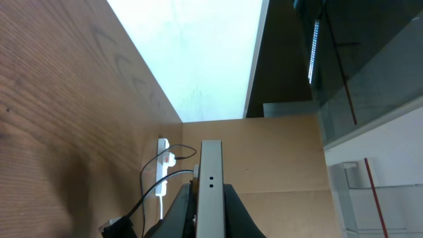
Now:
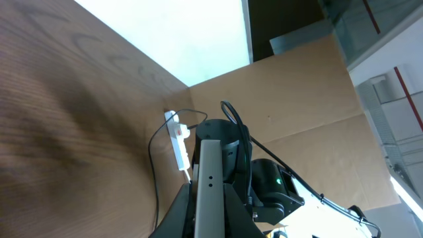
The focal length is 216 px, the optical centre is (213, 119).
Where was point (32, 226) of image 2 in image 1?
[43, 196]
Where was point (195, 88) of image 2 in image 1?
[188, 125]
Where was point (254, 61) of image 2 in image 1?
[247, 117]
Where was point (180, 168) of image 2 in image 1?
[156, 194]
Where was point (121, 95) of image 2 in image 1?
[132, 112]
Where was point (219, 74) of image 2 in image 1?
[213, 119]
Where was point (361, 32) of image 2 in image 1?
[341, 120]
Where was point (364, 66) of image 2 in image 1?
[339, 150]
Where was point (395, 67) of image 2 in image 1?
[365, 158]
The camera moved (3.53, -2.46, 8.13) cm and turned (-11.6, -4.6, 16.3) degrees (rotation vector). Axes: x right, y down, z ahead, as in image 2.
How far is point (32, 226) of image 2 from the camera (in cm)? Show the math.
In image 1: (43, 196)
Lens distortion: small
Corrected for the turn = (43, 196) rotated by (11.6, 4.6, -16.3) degrees = (98, 184)
Parallax in x = 98 - 32 = 66 px
Pixels from centre = 98 - 213 = -115 px
Depth = (focal length * move right - pixels from centre * move ahead) / parallax = (216 * 3.53 - (-115) * 8.13) / 66 = (762.48 - (-934.95)) / 66 = 1697.43 / 66 = 25.7 cm
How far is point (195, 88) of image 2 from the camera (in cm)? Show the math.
In image 1: (188, 125)
Lens distortion: small
Corrected for the turn = (188, 125) rotated by (11.6, 4.6, -16.3) degrees = (202, 86)
Parallax in x = 202 - 195 = 7 px, too small to triangulate
Depth ≈ 119.5 cm
